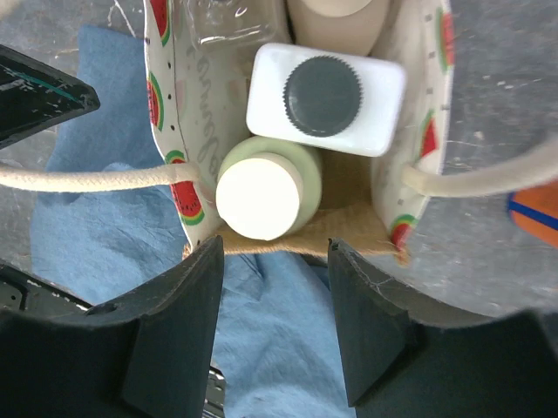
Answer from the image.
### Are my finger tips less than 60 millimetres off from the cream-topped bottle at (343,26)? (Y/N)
N.

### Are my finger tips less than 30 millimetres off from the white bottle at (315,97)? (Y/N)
N.

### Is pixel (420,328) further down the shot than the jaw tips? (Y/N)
Y.

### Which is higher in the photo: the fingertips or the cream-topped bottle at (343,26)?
The cream-topped bottle at (343,26).

